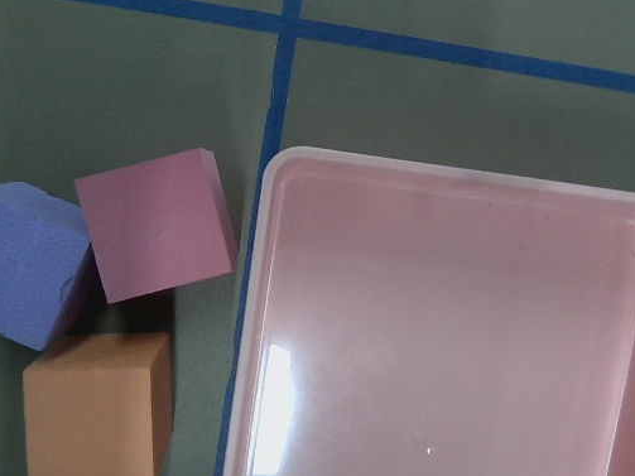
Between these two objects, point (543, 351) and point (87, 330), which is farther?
point (543, 351)

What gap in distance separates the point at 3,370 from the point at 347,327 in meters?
0.200

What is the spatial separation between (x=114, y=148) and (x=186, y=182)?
76mm

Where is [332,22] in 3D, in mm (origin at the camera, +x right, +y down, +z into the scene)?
(8, -119, 320)

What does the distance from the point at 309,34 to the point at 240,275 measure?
141 millimetres

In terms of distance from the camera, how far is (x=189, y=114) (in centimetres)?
31.9

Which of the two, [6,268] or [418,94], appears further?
[418,94]

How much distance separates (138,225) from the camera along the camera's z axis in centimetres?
26.9

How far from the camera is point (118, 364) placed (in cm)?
28.4

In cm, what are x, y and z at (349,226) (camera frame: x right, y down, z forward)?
(1.8, -0.7, 33.5)

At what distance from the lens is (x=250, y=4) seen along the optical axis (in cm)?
31.5

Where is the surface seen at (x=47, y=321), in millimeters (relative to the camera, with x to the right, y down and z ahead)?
(-127, 39, 270)

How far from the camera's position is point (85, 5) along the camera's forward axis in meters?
0.307

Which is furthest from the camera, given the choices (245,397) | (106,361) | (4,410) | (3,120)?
(4,410)

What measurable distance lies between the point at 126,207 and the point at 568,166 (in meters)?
0.247

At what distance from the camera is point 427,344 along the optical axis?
1.140 ft

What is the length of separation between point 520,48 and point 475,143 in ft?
0.191

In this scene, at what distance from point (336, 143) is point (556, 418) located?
21.3 centimetres

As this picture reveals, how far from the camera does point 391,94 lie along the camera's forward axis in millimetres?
327

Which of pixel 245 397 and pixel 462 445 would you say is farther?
pixel 462 445

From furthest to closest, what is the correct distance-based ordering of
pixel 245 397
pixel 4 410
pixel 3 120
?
pixel 4 410, pixel 3 120, pixel 245 397

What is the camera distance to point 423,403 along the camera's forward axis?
13.85 inches

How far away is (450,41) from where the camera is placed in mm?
326
